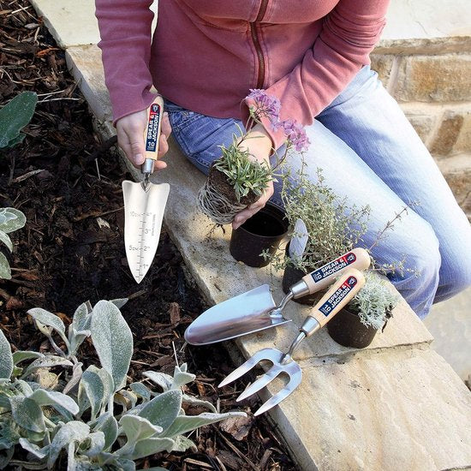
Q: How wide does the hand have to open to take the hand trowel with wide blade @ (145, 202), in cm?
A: My estimate is 6.3cm.
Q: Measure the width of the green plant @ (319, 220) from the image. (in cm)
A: The green plant @ (319, 220): about 16.5cm.
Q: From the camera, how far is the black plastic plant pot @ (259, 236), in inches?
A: It's 61.2in away.
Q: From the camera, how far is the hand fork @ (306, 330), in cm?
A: It's 145.1cm away.
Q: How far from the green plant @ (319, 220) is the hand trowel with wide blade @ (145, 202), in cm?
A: About 27.3cm.
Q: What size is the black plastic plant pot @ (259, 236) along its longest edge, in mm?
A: I'd say 104mm.
